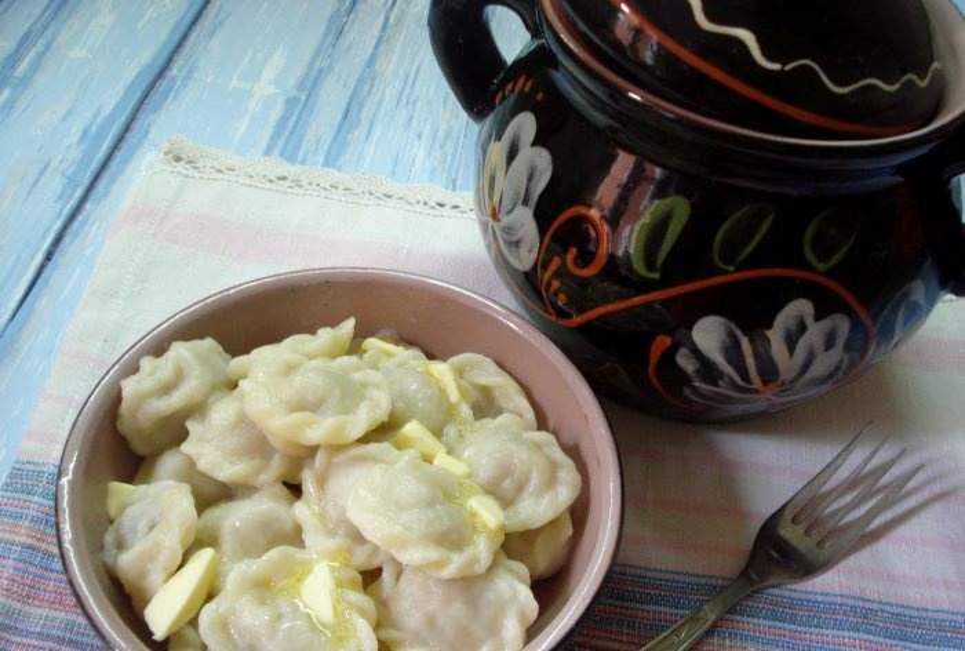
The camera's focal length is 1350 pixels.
Please estimate the real-world length of the dumpling located at 422,519, taking its longest visible dimension. Say it as you would aloud.
four centimetres

Before I pick it up, is the butter slice located at 182,595 wider than 2.7 centimetres?
no

Along its longest axis, how long is the butter slice located at 182,595? Say it as you would aloud.
three centimetres

